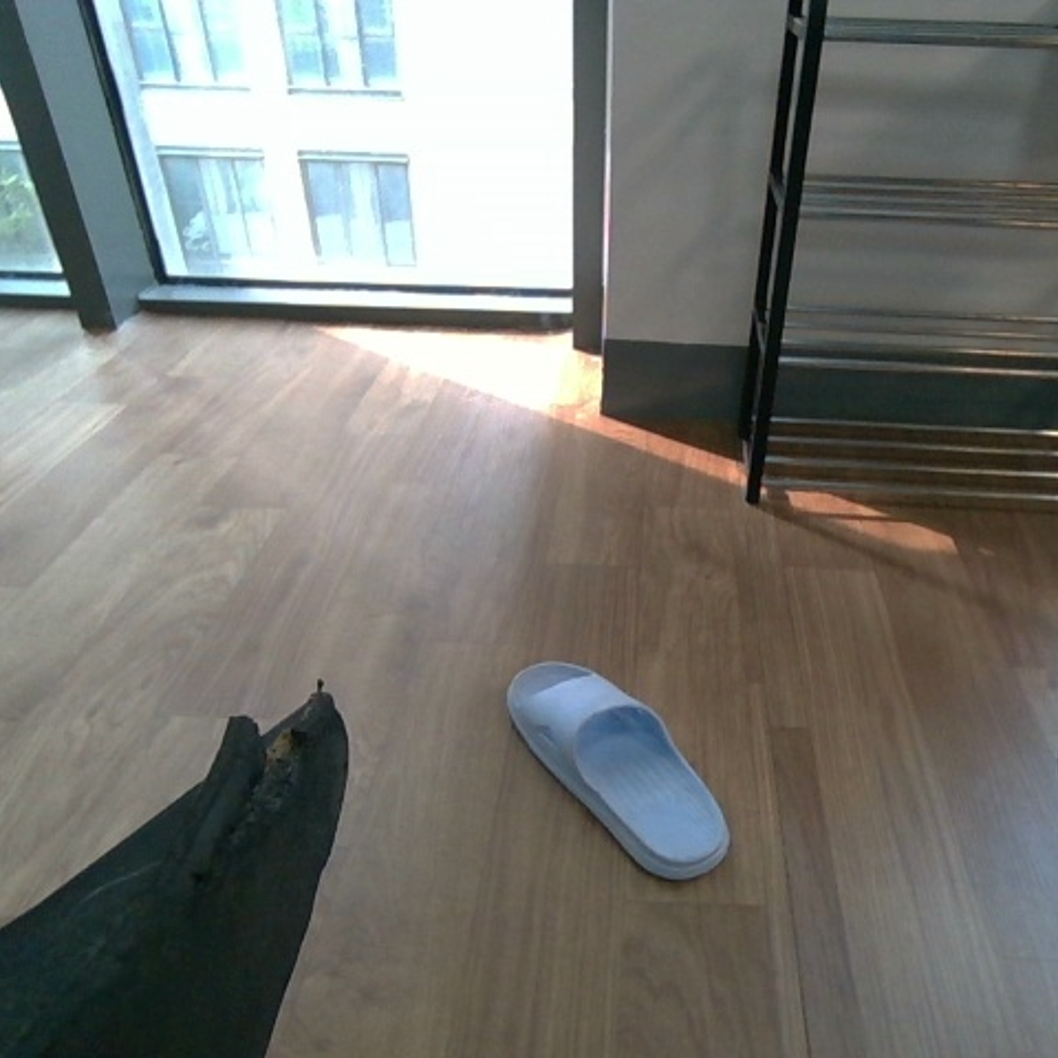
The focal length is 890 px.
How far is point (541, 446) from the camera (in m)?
1.237
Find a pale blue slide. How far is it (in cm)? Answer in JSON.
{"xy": [596, 737], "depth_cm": 73.1}
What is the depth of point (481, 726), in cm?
77.2
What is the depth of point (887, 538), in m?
1.040
